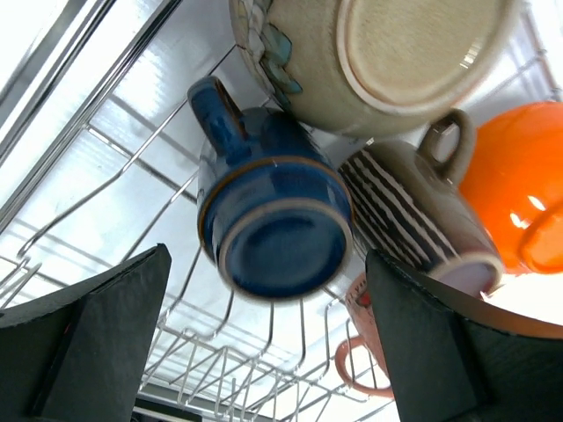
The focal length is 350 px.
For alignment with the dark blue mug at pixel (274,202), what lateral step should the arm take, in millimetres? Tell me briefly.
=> From here, 4mm to the right.
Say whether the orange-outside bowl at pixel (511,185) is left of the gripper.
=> No
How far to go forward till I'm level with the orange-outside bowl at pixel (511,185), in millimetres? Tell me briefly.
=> About 50mm along the axis.
